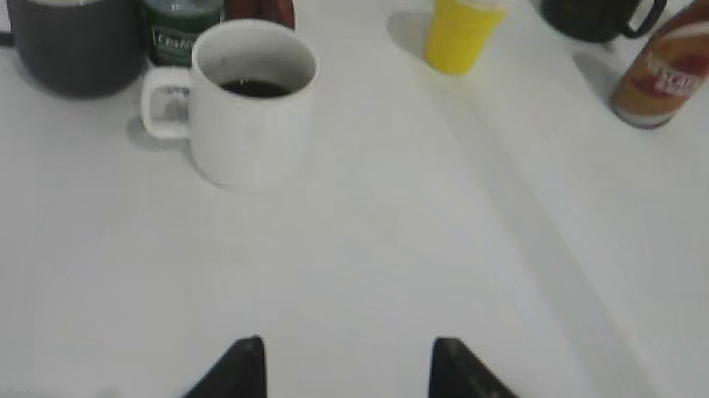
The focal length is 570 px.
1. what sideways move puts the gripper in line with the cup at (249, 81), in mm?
Left 66 millimeters.
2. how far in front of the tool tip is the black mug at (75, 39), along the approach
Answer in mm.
310 millimeters.
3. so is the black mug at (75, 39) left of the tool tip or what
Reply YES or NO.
YES.
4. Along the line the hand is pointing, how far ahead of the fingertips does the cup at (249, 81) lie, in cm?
32.7 centimeters.
